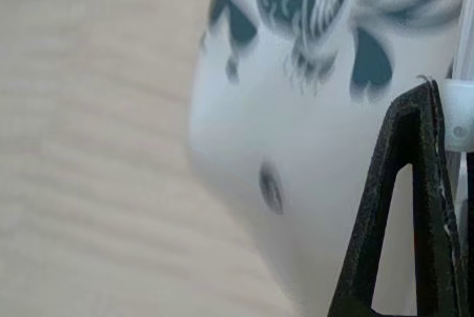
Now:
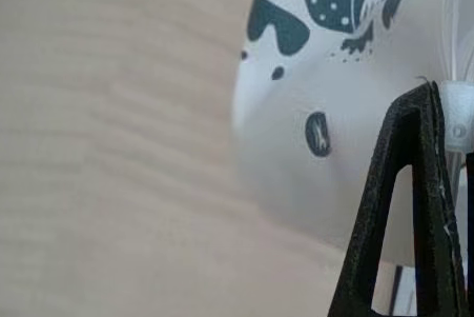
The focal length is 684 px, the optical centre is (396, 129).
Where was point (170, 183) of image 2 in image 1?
[108, 242]
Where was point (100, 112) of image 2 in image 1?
[32, 172]
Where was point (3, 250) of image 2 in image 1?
out of view
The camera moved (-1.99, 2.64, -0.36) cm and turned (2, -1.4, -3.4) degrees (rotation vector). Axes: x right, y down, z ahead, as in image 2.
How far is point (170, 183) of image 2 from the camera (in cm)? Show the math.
Same point in image 1: (108, 242)
Lens distortion: small
With the camera's turn undone = (108, 242) rotated by (-2, 1.4, 3.4) degrees = (119, 249)
Disparity in y = 249 - 183 = 66 px
Pixels from centre = 249 - 129 = 120 px
Depth = (focal length * move down - pixels from centre * move ahead) / disparity = (684 * 2.64 - 120 * (-0.36)) / 66 = (1805.76 - (-43.2)) / 66 = 1848.96 / 66 = 28.0 cm
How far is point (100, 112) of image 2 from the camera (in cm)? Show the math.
Same point in image 1: (32, 172)
Lens distortion: small
With the camera's turn undone = (32, 172) rotated by (-2, 1.4, 3.4) degrees = (50, 174)
Disparity in y = 174 - 112 = 62 px
Pixels from centre = 174 - 129 = 45 px
Depth = (focal length * move down - pixels from centre * move ahead) / disparity = (684 * 2.64 - 45 * (-0.36)) / 62 = (1805.76 - (-16.2)) / 62 = 1821.96 / 62 = 29.4 cm
